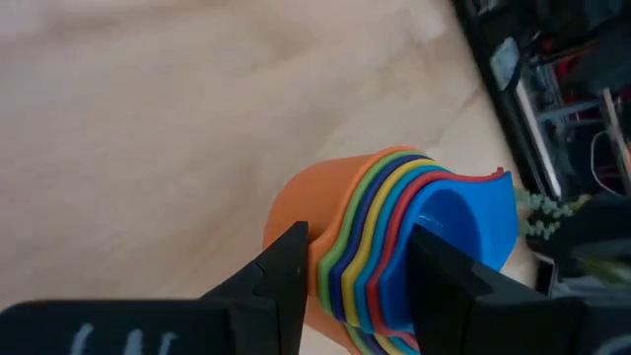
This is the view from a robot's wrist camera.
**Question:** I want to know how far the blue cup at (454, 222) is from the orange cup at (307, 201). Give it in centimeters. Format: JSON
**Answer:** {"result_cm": 5.6}

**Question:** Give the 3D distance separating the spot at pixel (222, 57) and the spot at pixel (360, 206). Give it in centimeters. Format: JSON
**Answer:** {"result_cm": 15.0}

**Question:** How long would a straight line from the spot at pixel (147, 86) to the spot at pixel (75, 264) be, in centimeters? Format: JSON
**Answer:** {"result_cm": 9.1}

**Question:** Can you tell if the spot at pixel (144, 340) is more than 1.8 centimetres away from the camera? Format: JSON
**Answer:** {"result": true}

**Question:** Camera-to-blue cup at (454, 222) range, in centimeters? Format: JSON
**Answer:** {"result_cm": 12.0}

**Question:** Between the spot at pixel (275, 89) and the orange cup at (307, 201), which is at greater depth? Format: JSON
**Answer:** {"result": "spot at pixel (275, 89)"}

